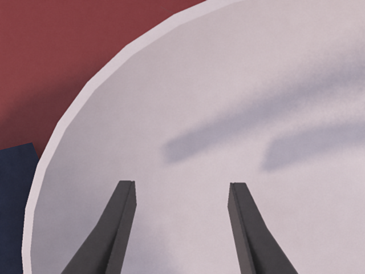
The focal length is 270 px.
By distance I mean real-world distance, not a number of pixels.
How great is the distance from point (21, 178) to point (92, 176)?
0.039 meters

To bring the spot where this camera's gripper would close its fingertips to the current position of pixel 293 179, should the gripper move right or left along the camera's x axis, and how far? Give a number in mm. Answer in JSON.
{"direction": "right", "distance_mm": 43}

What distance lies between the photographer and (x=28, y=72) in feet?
0.396

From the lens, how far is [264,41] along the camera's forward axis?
8.1cm

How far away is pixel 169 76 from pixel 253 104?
0.109 feet

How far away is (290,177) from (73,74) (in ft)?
0.325

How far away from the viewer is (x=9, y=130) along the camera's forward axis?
0.126 meters

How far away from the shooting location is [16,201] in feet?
0.352

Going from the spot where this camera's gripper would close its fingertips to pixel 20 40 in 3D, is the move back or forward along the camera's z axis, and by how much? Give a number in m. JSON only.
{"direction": "forward", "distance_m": 0.023}

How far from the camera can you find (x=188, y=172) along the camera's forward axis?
0.112 metres

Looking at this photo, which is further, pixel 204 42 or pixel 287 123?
pixel 287 123

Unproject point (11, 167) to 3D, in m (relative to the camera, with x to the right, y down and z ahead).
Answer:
(-0.069, 0.012, 0.110)

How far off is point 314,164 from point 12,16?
0.457ft

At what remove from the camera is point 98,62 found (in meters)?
0.115

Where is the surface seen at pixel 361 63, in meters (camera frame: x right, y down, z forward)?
(0.054, -0.022, 0.083)

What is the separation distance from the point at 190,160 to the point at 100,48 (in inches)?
2.35

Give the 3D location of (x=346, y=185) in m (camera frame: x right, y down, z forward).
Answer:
(0.062, 0.018, 0.104)

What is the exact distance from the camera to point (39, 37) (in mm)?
118

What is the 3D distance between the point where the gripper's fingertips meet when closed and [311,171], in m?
0.051

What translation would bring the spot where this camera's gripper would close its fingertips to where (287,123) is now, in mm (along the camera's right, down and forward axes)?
(40, -25, 7)

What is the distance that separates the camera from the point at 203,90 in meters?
0.094

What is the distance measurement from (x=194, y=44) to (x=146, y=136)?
0.122 feet

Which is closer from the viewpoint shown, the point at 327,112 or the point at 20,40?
the point at 327,112

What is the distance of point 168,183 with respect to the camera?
113mm
